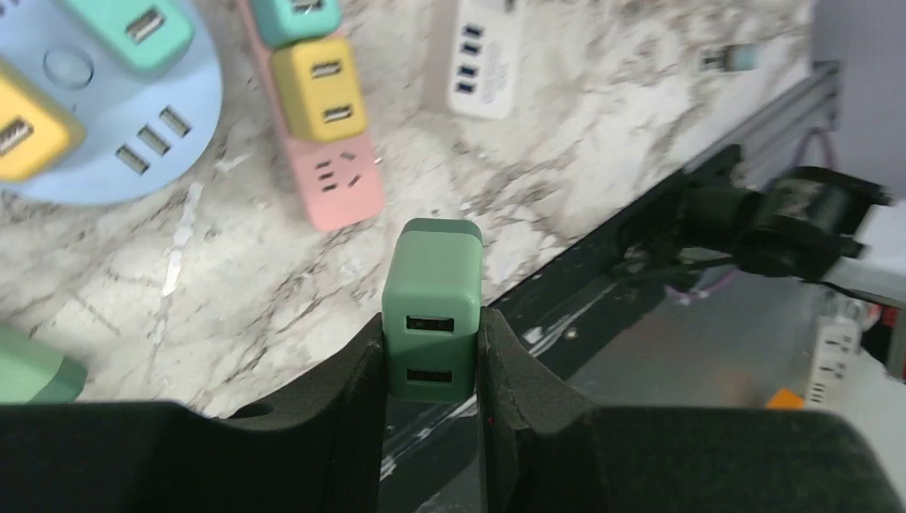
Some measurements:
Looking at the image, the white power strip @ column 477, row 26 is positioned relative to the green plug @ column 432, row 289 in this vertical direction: up.
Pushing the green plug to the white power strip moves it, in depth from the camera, farther
